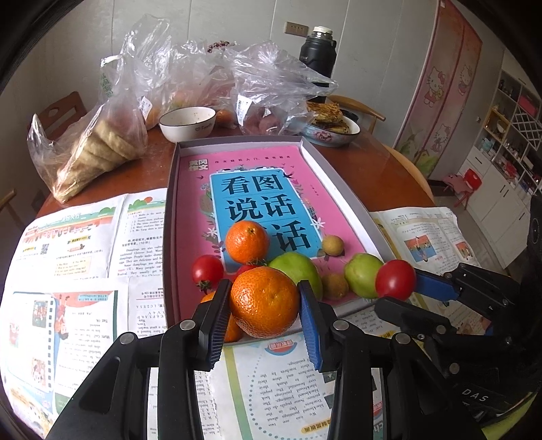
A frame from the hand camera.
Prompt: So is the tomato near 395,279 further from the camera than 5cm, would you say? Write 1 for yes and 0 for no.
Response: 1

Prompt: What's the depth of the tray near 171,217 in this frame? Tell me briefly.
Response: Close to 21.9cm.

Prompt: Please compare the spot at 265,276 and the spot at 191,120 and say which is nearer to the camera. Tell me briefly.
Response: Closer: the spot at 265,276

Prompt: What depth does the camera see the spot at 306,288 at? Tell me briefly.
Response: Maybe 10.9cm.

Prompt: Looking at this photo, what's the depth of the spot at 176,213? Tell me briefly.
Response: Looks like 23.9cm.

Prompt: I'm wondering how far the spot at 176,213 is from the spot at 306,288. Tell me briefly.
Response: 19.3cm

Prompt: Would you say the spot at 402,170 sits under 18cm away from the camera? Write 1 for yes and 0 for no.
Response: 0

Prompt: Tell me which of the spot at 303,152 and the spot at 352,84 sits nearer to the lens. Tell me briefly.
Response: The spot at 303,152 sits closer.

